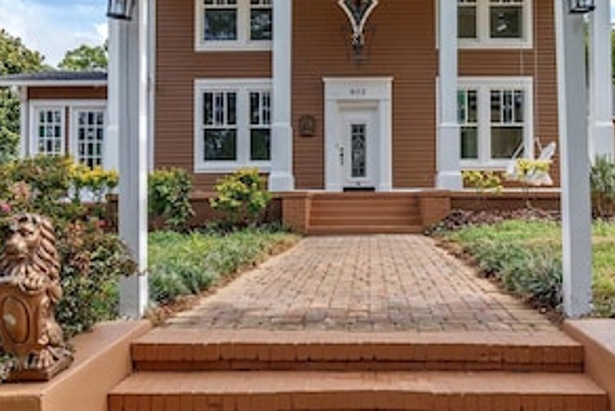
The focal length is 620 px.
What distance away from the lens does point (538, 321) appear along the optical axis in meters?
3.98

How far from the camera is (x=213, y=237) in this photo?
956 centimetres

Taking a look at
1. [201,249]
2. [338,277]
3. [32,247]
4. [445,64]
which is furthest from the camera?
[445,64]

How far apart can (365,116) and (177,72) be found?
408cm

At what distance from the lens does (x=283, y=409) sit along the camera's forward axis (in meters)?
3.07

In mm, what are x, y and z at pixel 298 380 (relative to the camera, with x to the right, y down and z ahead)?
(-43, 916, 3255)

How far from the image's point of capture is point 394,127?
1298 cm

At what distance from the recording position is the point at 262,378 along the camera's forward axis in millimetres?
3319

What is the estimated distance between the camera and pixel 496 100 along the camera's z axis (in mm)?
12987

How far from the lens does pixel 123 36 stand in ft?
14.1

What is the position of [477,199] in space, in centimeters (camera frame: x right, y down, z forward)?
(309, -11, 1110)

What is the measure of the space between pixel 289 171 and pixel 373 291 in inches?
280

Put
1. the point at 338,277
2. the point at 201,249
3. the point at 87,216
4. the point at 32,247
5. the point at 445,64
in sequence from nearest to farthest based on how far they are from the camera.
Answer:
the point at 32,247
the point at 87,216
the point at 338,277
the point at 201,249
the point at 445,64

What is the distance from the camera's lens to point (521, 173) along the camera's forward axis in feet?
38.0

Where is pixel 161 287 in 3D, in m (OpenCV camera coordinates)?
(-1.13, 0.64, 4.93)

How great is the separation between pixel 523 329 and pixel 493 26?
421 inches

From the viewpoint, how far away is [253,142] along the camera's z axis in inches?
525

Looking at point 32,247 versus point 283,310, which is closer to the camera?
point 32,247

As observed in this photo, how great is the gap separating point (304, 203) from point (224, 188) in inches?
55.8

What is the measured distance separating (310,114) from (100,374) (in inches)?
414

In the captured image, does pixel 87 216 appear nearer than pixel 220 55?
Yes

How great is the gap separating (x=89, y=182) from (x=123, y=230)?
8.00 meters

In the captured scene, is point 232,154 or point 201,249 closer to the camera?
point 201,249
